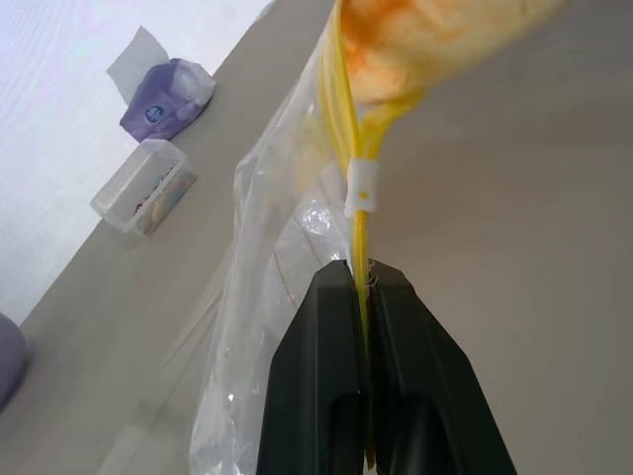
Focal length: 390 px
Q: distance between the spot at (385, 431) and the spot at (49, 71) (centimetres)?
=> 84.9 centimetres
Identify the one closer to the camera: the spot at (48, 154) or the spot at (198, 96).
=> the spot at (198, 96)
Between the spot at (49, 71) and the spot at (140, 246), which is nearer the lens?
=> the spot at (140, 246)
What's the straight distance from the spot at (359, 191) over to the spot at (48, 154) (centimetres)?
=> 81.3 centimetres
Which has the larger depth value, the spot at (359, 191) or the spot at (385, 431)?
=> the spot at (359, 191)
